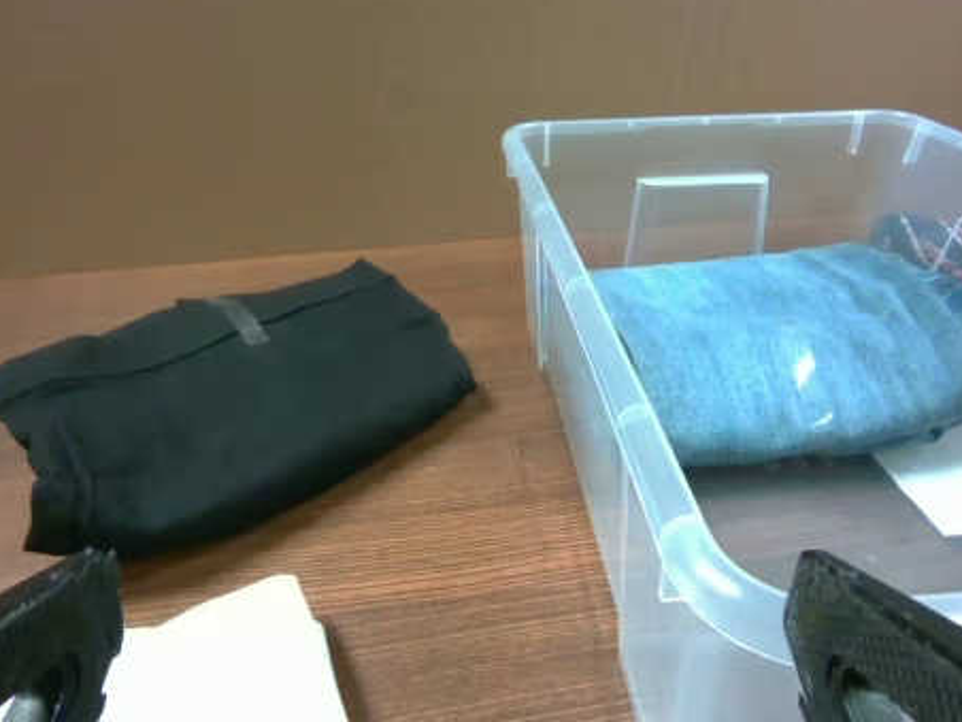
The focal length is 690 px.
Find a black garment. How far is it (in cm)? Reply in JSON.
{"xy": [186, 424], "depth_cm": 34.3}
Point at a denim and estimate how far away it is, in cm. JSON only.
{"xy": [820, 350], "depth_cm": 34.4}
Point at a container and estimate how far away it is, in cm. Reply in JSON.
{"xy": [654, 190], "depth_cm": 46.6}
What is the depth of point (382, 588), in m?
0.305
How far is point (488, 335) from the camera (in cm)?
48.4
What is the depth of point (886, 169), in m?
0.458
